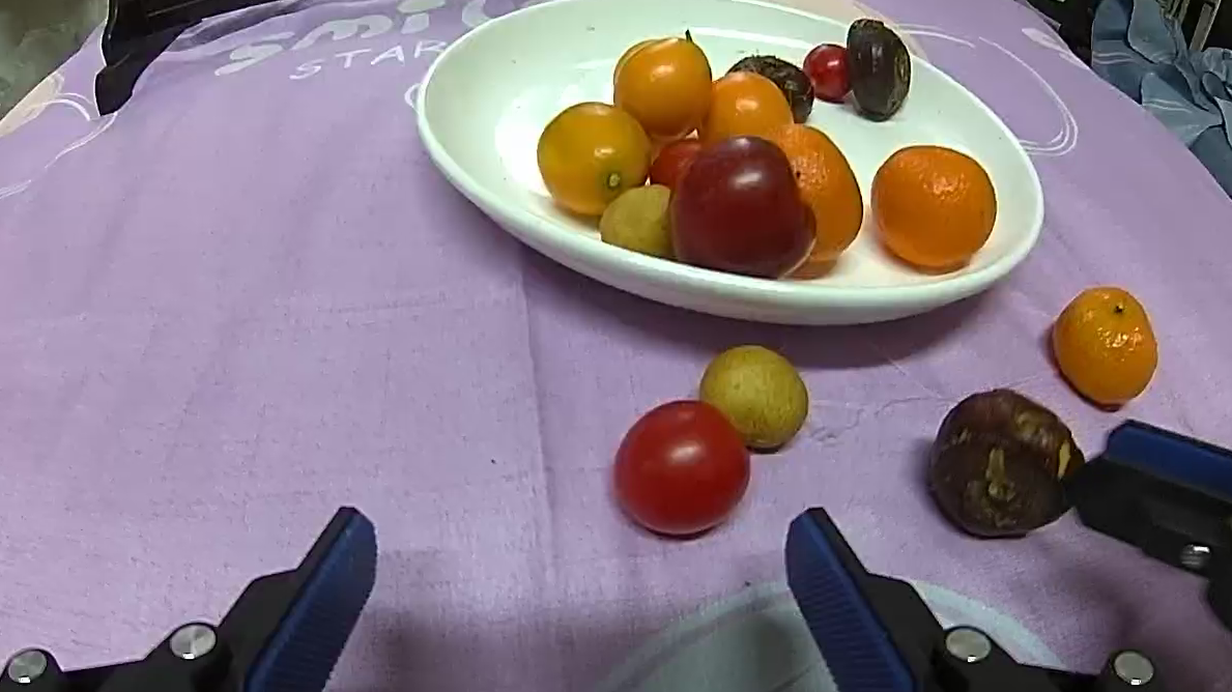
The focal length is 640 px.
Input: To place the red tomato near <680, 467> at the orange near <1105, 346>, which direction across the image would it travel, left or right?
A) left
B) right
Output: B
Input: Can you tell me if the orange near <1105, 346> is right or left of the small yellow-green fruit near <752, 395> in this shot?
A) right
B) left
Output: A
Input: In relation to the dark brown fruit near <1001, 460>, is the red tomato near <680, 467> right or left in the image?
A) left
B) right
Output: A
